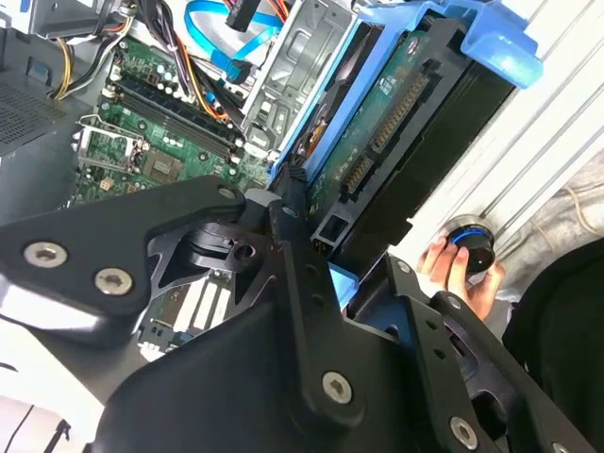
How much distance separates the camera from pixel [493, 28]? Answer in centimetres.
About 8.8 cm from the camera.
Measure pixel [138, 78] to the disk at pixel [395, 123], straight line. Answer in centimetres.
37.8 cm or so.
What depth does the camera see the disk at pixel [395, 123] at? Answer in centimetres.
The disk at pixel [395, 123] sits about 10.6 cm away.
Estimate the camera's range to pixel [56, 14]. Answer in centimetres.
26.8 cm.
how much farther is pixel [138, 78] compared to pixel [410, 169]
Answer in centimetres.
29.1 cm, approximately.
